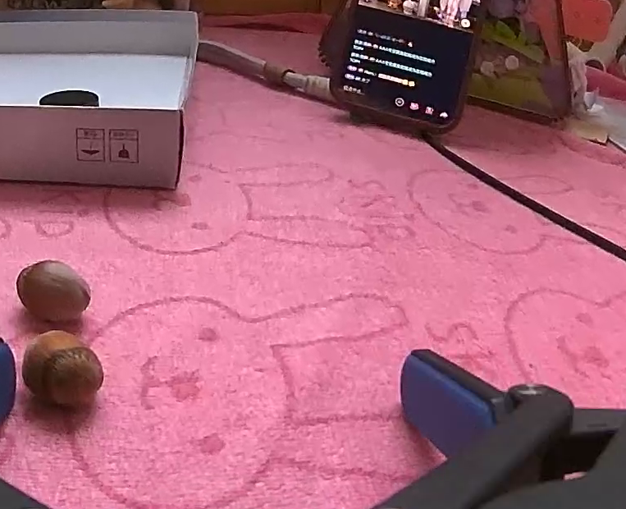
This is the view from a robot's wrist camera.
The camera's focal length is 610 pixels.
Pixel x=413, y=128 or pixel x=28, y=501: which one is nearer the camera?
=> Pixel x=28, y=501
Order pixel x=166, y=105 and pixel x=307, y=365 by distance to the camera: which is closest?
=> Pixel x=307, y=365
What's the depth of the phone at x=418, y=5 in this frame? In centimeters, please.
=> 34.4 centimeters
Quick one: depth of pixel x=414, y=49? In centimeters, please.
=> 34.4 centimeters
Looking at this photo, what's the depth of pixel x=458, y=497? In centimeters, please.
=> 6.8 centimeters
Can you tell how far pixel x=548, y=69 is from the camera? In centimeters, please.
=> 39.1 centimeters
